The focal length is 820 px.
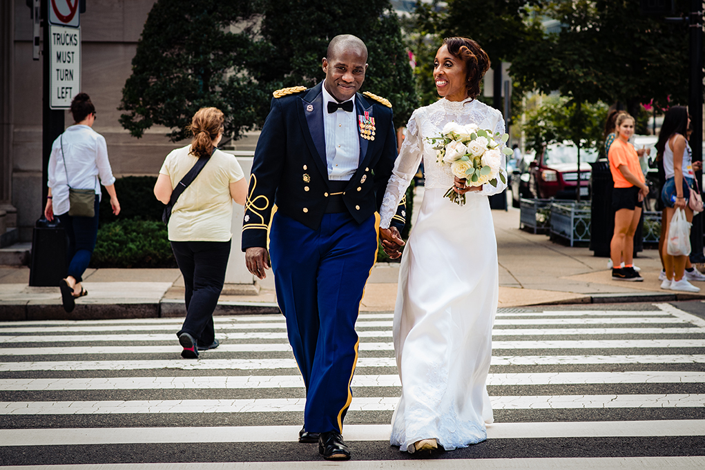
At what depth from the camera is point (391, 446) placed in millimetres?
4367

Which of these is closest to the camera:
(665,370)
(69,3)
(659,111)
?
(665,370)

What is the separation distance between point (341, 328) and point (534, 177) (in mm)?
19827

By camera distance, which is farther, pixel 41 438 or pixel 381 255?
pixel 381 255

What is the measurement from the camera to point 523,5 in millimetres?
14938

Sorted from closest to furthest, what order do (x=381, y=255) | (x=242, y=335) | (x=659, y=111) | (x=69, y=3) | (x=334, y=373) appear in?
(x=334, y=373), (x=242, y=335), (x=69, y=3), (x=381, y=255), (x=659, y=111)

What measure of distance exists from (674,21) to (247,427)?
32.5ft

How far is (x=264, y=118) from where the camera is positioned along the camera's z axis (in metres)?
13.2

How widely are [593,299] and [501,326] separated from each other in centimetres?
203

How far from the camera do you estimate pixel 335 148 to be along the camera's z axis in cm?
427

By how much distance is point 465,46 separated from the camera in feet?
14.6

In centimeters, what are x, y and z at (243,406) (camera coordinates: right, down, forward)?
(-69, 109, 525)

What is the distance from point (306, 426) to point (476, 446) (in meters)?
0.93

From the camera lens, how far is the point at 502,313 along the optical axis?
891cm

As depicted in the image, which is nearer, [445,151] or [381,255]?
[445,151]

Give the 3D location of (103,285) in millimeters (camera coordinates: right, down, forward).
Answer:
(-3023, 611, 9992)

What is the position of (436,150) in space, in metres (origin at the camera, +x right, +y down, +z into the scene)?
(0.45, -0.46, 4.45)

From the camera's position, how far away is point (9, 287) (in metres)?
9.80

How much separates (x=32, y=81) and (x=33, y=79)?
1.3 inches

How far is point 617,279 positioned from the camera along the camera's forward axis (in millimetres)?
10750

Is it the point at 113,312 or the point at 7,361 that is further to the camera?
the point at 113,312

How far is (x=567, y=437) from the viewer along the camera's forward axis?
4.56m

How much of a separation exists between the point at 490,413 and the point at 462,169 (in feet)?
4.63
